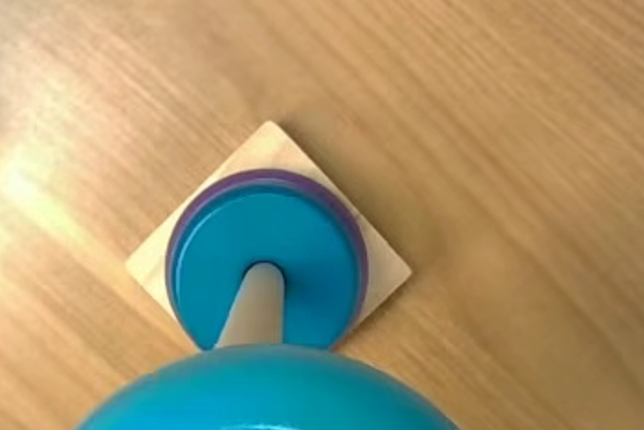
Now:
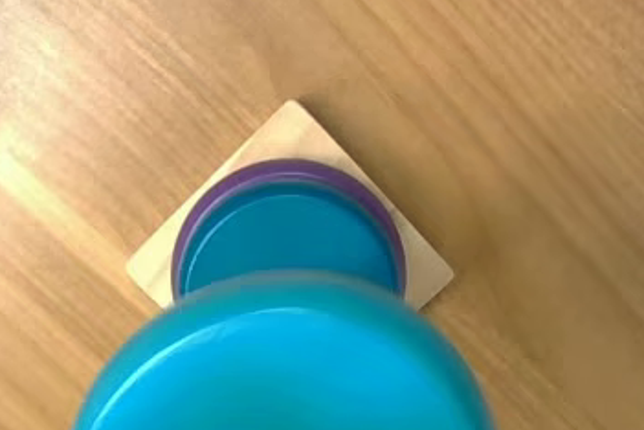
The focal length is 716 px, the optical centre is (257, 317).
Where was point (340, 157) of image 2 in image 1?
[310, 167]
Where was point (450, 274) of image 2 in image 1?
[408, 271]
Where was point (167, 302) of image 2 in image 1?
[159, 298]
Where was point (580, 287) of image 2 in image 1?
[523, 280]
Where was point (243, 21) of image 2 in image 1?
[221, 57]
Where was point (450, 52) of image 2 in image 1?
[398, 79]
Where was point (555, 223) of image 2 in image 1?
[497, 224]
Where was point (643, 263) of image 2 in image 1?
[577, 258]
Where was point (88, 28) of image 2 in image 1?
[89, 66]
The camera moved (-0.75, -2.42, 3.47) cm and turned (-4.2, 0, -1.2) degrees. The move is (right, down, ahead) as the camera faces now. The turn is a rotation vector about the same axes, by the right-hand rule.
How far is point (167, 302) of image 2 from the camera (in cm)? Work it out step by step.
Match in image 1: (159, 298)
Lens distortion: small
With the camera's turn undone = (159, 298) rotated by (4.2, 0, 1.2) degrees = (160, 243)
Parallax in y = 243 - 302 = -59 px
Pixels from centre = 243 - 317 = -74 px
Depth = (focal length × move down - pixels from centre × move ahead) / parallax = (716 × (-2.42) - (-74) × 3.47) / (-59) = (-1732.72 - (-256.78)) / (-59) = -1475.94 / (-59) = 25.0 cm
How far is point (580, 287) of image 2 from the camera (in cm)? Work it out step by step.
Match in image 1: (523, 280)
Lens distortion: small
With the camera's turn undone = (523, 280) rotated by (4.2, 0, 1.2) degrees = (526, 233)
Parallax in x = 526 - 580 = -54 px
Pixels from centre = 526 - 257 = 269 px
Depth = (focal length × move right - pixels from centre × move ahead) / parallax = (716 × (-0.75) - 269 × 3.47) / (-54) = (-537 - 933.43) / (-54) = -1470.43 / (-54) = 27.2 cm
